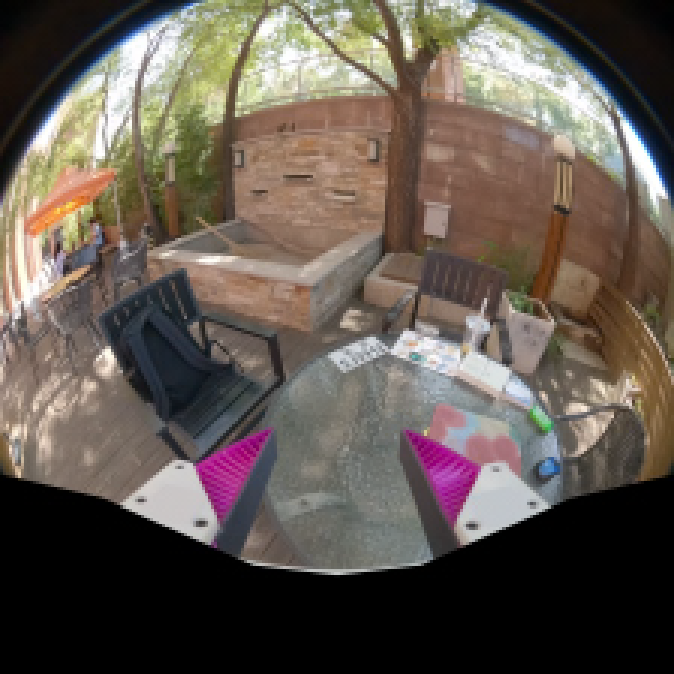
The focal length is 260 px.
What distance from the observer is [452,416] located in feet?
1.919

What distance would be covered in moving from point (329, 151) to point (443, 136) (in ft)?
4.925

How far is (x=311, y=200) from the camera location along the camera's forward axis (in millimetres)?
3325

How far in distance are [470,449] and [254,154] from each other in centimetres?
432.8

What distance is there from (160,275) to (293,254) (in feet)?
6.087

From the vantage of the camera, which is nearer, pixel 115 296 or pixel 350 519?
pixel 350 519

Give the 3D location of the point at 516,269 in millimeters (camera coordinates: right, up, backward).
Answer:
(2374, 888, -2822)

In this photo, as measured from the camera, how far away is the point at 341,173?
294.8 cm

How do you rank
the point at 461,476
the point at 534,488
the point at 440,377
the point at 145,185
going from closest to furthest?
the point at 461,476 < the point at 534,488 < the point at 440,377 < the point at 145,185

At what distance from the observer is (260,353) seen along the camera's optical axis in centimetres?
191.4

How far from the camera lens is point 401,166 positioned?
253.6cm

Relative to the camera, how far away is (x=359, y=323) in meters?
2.264

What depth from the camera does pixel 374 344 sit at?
810 mm

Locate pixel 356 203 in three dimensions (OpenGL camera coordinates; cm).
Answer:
(25.0, 173.3, -312.3)

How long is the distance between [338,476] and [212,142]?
4568mm

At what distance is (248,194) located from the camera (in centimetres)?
360.1

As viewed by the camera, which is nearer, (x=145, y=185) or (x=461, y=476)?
(x=461, y=476)

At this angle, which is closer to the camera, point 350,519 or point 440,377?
point 350,519

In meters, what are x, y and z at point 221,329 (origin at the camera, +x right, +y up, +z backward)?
(-1.014, 0.059, -2.147)

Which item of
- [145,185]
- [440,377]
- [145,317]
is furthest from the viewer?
[145,185]

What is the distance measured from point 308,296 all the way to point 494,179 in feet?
9.035

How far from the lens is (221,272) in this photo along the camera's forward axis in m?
2.177

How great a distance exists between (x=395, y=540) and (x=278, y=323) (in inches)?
78.89
